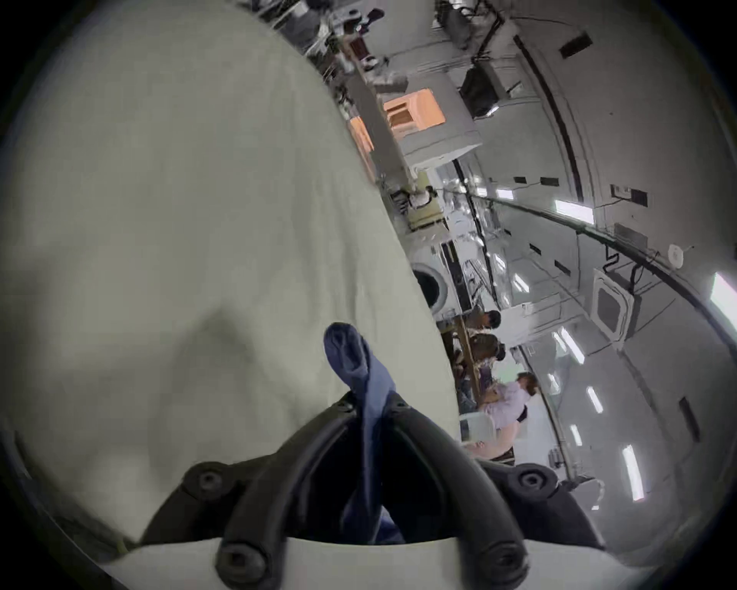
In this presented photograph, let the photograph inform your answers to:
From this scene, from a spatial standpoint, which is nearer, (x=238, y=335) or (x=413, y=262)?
(x=238, y=335)

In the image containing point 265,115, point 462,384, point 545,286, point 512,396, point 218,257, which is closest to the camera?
point 218,257

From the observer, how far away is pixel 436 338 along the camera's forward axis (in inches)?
44.95

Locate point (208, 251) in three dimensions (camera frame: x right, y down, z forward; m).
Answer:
(-0.112, -0.031, 0.125)

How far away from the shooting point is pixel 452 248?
52.79 inches

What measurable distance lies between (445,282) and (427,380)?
961 millimetres

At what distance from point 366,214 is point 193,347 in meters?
0.54

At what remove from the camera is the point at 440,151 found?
4.77 m

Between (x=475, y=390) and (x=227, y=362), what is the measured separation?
212.7 cm

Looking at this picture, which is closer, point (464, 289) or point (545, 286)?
point (464, 289)

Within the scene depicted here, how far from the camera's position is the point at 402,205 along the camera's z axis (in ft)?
19.04

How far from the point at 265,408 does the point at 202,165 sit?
0.20 m

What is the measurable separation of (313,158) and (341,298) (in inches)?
9.68

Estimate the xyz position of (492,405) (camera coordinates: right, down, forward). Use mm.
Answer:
(962, 858, 1394)

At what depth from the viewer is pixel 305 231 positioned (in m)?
0.25

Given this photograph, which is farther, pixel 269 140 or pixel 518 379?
pixel 518 379

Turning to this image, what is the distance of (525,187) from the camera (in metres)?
5.95

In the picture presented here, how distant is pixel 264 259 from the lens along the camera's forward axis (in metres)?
0.18

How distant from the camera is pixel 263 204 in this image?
18.5 cm

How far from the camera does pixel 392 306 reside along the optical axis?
1.687 ft

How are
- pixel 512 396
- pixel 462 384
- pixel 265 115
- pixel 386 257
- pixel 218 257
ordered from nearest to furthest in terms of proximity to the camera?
1. pixel 218 257
2. pixel 265 115
3. pixel 386 257
4. pixel 512 396
5. pixel 462 384

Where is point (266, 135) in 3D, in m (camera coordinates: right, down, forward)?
(-0.126, -0.199, 0.204)

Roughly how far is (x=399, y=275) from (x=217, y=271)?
0.63 meters
